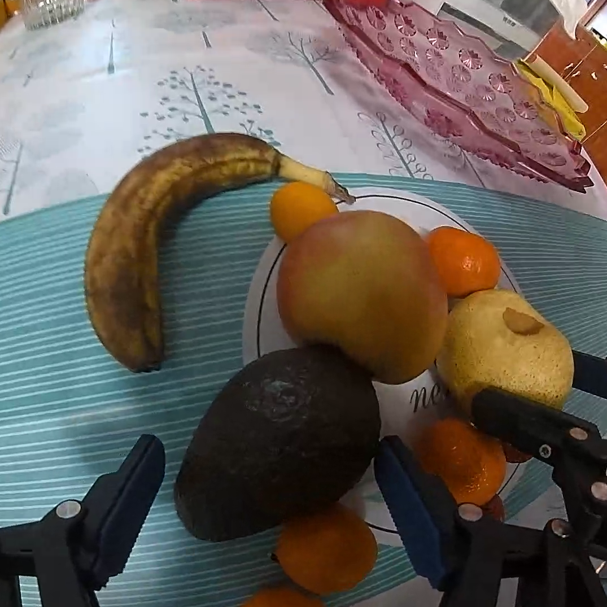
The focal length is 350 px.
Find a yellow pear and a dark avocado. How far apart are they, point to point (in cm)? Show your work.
Yellow pear: pixel (497, 341), depth ≈ 11.6 cm
Dark avocado: pixel (290, 433), depth ≈ 9.5 cm
Gap across the image ≈ 8.9 cm
Depth gap = 11.6 − 9.5 = 2.1 cm
Distance = √(gap across the image² + depth gap²) = √(8.9² + 2.1²) = 9.1 cm
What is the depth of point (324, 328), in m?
0.109
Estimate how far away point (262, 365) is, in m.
0.107
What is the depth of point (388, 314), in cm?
10.0
